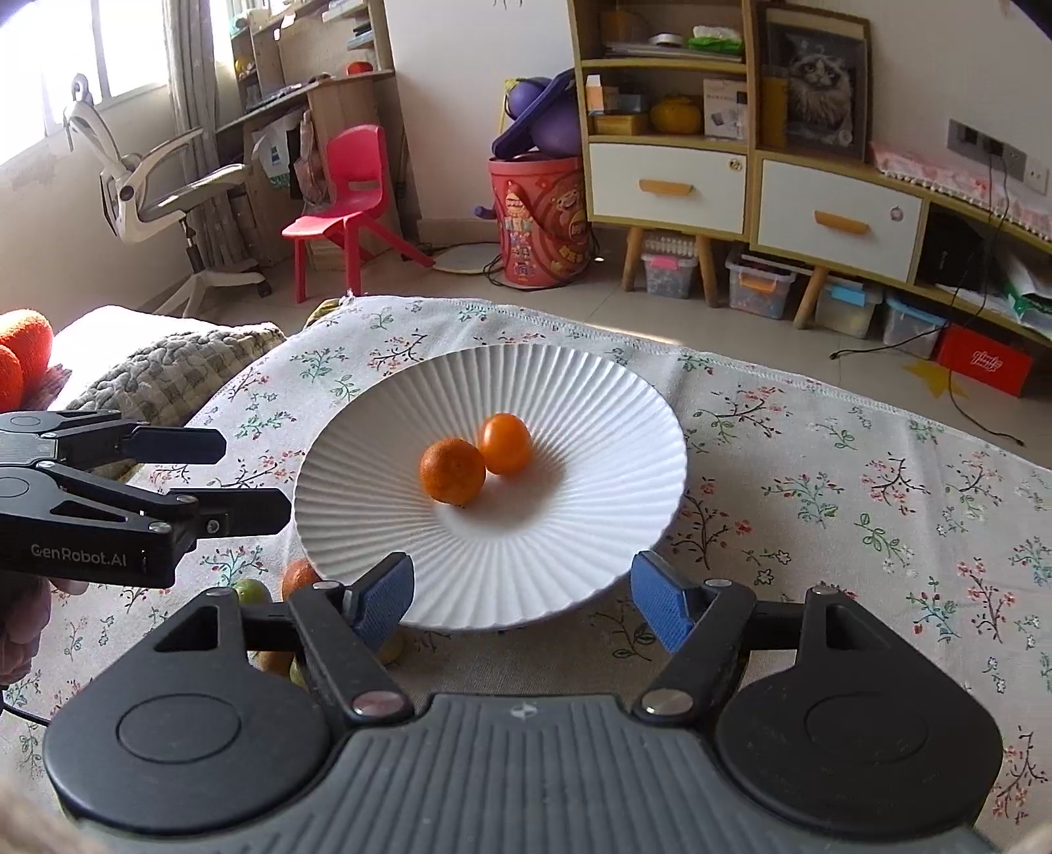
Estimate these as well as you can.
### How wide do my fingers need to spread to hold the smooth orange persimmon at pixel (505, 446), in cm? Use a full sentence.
The smooth orange persimmon at pixel (505, 446) is approximately 2.9 centimeters in width.

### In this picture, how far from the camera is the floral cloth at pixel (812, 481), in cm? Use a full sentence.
The range from the camera to the floral cloth at pixel (812, 481) is 26.7 centimeters.

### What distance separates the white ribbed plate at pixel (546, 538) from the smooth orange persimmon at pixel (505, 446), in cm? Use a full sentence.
Going straight from the white ribbed plate at pixel (546, 538) to the smooth orange persimmon at pixel (505, 446) covers 6.1 centimeters.

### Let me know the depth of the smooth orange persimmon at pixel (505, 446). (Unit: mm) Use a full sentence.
Looking through the camera, the smooth orange persimmon at pixel (505, 446) is about 275 millimeters away.

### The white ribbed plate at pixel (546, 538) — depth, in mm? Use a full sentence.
From the lens, the white ribbed plate at pixel (546, 538) is about 241 millimeters away.

